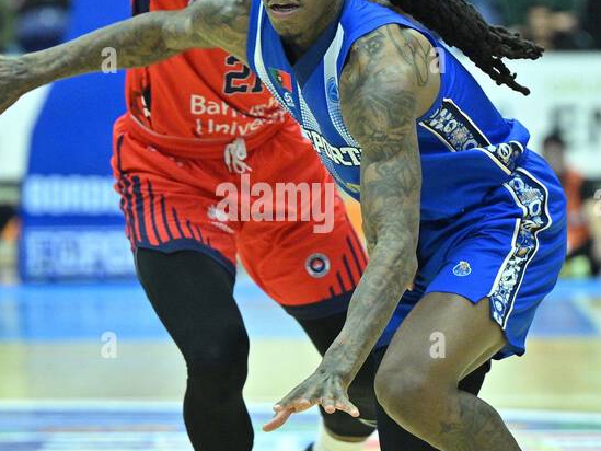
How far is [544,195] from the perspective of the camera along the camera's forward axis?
508 cm

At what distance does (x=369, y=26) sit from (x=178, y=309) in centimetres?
113

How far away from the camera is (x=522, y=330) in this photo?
16.3ft

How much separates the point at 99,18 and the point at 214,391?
9.00m

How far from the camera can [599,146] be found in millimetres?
16631

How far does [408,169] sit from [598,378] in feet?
18.2

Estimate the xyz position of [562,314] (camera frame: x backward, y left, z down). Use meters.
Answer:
(-13.00, -1.86, 0.63)

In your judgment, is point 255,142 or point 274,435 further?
point 274,435

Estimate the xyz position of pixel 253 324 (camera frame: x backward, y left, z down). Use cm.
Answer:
(-1258, 32, 68)

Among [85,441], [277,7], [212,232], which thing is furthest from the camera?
[85,441]

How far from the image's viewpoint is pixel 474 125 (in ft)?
16.2

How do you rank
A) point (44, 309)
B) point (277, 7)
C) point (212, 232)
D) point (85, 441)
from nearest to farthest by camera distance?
point (277, 7) < point (212, 232) < point (85, 441) < point (44, 309)

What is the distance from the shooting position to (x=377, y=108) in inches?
179

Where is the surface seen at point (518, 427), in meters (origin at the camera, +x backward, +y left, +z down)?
(-8.34, -0.99, 0.92)

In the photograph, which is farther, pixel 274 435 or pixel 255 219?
pixel 274 435

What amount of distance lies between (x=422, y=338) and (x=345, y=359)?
520 mm

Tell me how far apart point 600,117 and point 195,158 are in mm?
11390

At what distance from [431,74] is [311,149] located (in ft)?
3.84

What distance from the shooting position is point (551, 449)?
25.6 ft

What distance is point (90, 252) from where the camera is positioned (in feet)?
49.1

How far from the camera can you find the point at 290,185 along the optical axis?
19.0 ft

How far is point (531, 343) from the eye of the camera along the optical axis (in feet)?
36.9

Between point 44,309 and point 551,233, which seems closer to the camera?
point 551,233
